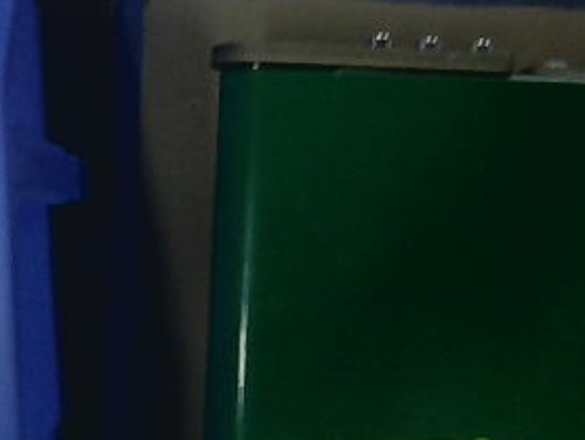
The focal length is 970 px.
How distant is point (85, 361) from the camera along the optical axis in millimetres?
332

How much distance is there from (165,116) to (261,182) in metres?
0.08

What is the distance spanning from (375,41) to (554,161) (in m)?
0.09

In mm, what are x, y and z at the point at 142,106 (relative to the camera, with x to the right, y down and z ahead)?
(-51, -38, 333)

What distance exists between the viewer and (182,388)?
0.34 metres

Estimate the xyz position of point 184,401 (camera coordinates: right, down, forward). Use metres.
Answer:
(-0.038, 0.064, 0.337)

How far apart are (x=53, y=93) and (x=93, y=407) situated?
0.11 m

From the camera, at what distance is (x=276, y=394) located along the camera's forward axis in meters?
0.27

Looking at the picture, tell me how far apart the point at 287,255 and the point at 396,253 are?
0.03m

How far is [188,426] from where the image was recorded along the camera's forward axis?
0.34 meters

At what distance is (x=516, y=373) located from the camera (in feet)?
0.90

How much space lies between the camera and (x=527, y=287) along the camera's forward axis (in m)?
0.27

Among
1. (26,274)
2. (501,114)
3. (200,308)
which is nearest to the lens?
(26,274)

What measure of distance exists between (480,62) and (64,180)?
0.13 metres

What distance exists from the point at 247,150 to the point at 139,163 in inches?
3.02

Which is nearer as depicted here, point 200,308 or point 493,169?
point 493,169

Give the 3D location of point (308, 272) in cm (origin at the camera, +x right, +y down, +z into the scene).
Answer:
(0.4, 1.5, 26.9)

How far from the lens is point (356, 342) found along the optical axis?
0.27 metres

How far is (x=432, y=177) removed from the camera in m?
0.27

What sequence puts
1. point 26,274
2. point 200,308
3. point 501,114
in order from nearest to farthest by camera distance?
point 26,274 < point 501,114 < point 200,308

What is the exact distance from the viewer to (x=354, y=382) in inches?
10.60

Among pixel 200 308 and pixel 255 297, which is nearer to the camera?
pixel 255 297
